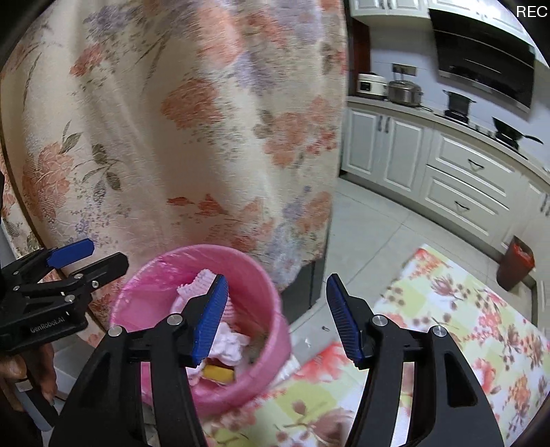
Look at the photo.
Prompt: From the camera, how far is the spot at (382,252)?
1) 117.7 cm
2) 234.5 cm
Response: 1) 117.7 cm

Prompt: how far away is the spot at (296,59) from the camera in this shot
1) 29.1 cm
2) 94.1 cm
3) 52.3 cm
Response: 1) 29.1 cm

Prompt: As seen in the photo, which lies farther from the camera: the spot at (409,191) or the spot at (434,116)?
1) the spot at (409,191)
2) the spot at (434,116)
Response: 1) the spot at (409,191)

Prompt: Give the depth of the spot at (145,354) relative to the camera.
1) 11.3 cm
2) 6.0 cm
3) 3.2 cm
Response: 2) 6.0 cm

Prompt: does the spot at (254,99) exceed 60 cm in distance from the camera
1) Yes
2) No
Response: 2) No

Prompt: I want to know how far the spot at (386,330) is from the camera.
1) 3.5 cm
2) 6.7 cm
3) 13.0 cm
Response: 2) 6.7 cm

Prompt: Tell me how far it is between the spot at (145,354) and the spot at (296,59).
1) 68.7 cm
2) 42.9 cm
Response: 2) 42.9 cm

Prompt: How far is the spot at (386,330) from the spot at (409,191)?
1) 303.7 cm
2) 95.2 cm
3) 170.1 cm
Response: 3) 170.1 cm

